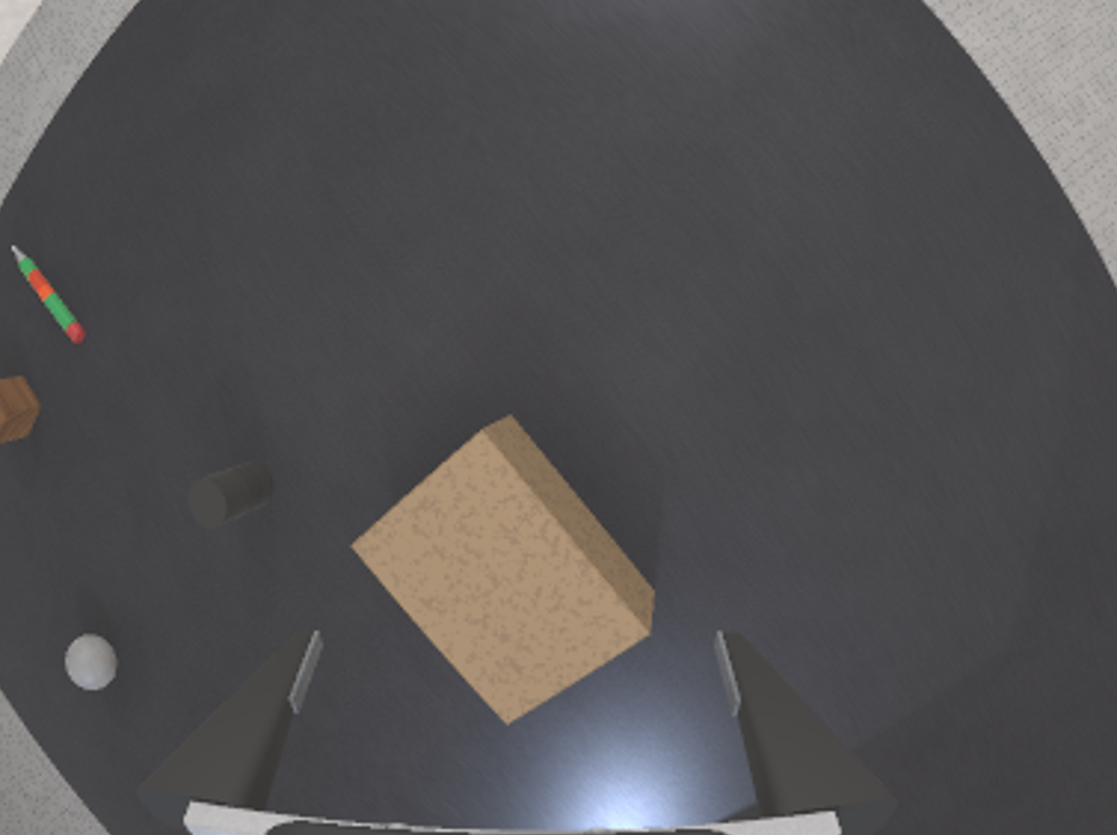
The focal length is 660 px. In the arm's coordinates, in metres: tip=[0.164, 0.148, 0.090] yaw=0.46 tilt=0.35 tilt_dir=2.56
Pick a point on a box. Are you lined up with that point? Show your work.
Box: at (508, 572)
Where the gripper would land: (587, 504)
Error right in the image ≈ -0.025 m
Error up in the image ≈ -0.017 m
Image right, in the arm's axes = (cos(yaw), sin(yaw)) = (cos(0.46), sin(0.46)) = (0.896, 0.444)
Image up, in the arm's axes = (-sin(yaw), cos(yaw)) = (-0.444, 0.896)
Move = error right × image right + error up × image up = -0.025 × (0.896, 0.444) + (-0.017) × (-0.444, 0.896) = (-0.015, -0.026) m
New position = tip + move = (0.164, 0.148) + (-0.015, -0.026) = (0.149, 0.122) m
Length of the move = √((-0.015)² + (-0.026)²) = 0.030 m
Lined up (within 0.02 m)? 0.030 ≥ 0.02, so no
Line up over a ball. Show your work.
Ball: at (90, 661)
Where the gripper would land: (587, 504)
Error right in the image ≈ -0.321 m
Error up in the image ≈ -0.111 m
Image right, in the arm's axes = (cos(yaw), sin(yaw)) = (cos(0.46), sin(0.46)) = (0.896, 0.444)
Image up, in the arm's axes = (-sin(yaw), cos(yaw)) = (-0.444, 0.896)
Move = error right × image right + error up × image up = -0.321 × (0.896, 0.444) + (-0.111) × (-0.444, 0.896) = (-0.238, -0.242) m
New position = tip + move = (0.164, 0.148) + (-0.238, -0.242) = (-0.074, -0.094) m
Length of the move = √((-0.238)² + (-0.242)²) = 0.339 m
Already lined up (within 0.02 m)? 0.339 ≥ 0.02, so no
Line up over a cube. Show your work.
Cube: at (10, 410)
Where the gripper would land: (587, 504)
Error right in the image ≈ -0.363 m
Error up in the image ≈ 0.055 m
Image right, in the arm's axes = (cos(yaw), sin(yaw)) = (cos(0.46), sin(0.46)) = (0.896, 0.444)
Image up, in the arm's axes = (-sin(yaw), cos(yaw)) = (-0.444, 0.896)
Move = error right × image right + error up × image up = -0.363 × (0.896, 0.444) + 0.055 × (-0.444, 0.896) = (-0.350, -0.112) m
New position = tip + move = (0.164, 0.148) + (-0.350, -0.112) = (-0.186, 0.036) m
Length of the move = √((-0.350)² + (-0.112)²) = 0.367 m
Already lined up (within 0.02 m)? 0.367 ≥ 0.02, so no
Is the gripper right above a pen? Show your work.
Pen: at (48, 297)
Where the gripper would land: (587, 504)
Error right in the image ≈ -0.332 m
Error up in the image ≈ 0.122 m
Image right, in the arm's axes = (cos(yaw), sin(yaw)) = (cos(0.46), sin(0.46)) = (0.896, 0.444)
Image up, in the arm's axes = (-sin(yaw), cos(yaw)) = (-0.444, 0.896)
Move = error right × image right + error up × image up = -0.332 × (0.896, 0.444) + 0.122 × (-0.444, 0.896) = (-0.352, -0.038) m
New position = tip + move = (0.164, 0.148) + (-0.352, -0.038) = (-0.188, 0.110) m
Length of the move = √((-0.352)² + (-0.038)²) = 0.354 m
Lined up (within 0.02 m)? 0.354 ≥ 0.02, so no
